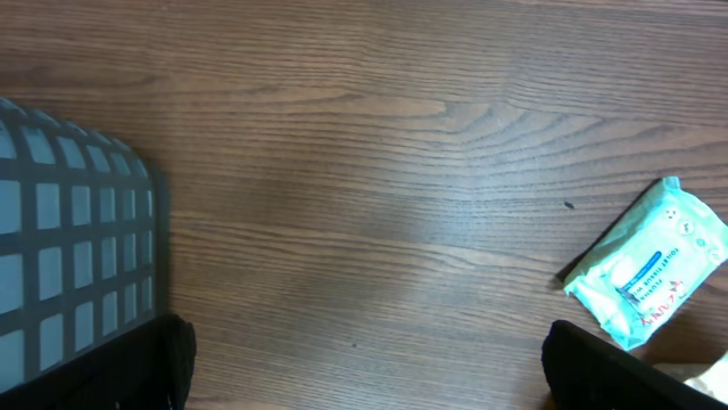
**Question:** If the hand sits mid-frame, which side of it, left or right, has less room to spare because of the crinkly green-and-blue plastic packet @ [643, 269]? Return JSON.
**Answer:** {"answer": "right"}

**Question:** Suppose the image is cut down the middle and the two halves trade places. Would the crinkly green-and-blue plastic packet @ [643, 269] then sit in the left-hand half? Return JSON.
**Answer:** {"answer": "yes"}

